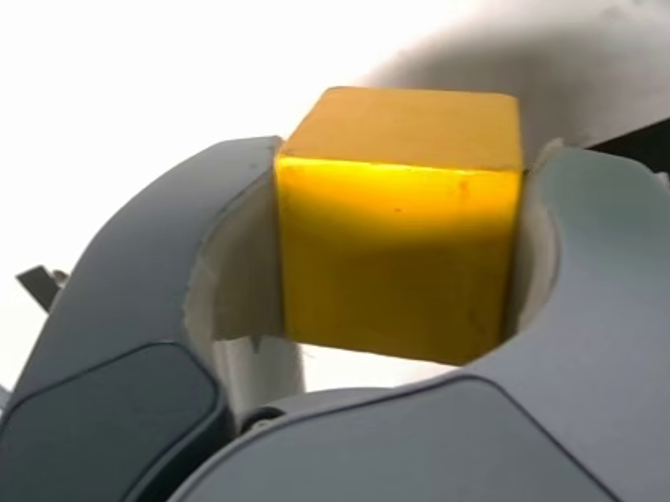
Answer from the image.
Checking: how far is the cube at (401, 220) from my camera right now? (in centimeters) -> roughly 10.2 cm
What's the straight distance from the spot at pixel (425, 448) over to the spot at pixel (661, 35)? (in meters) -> roughly 0.177 m
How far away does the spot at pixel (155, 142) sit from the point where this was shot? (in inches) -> roughly 9.3 in
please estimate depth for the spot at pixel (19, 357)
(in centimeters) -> roughly 32.3 cm
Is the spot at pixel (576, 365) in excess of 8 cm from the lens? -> nope
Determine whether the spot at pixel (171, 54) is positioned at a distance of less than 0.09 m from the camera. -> nope
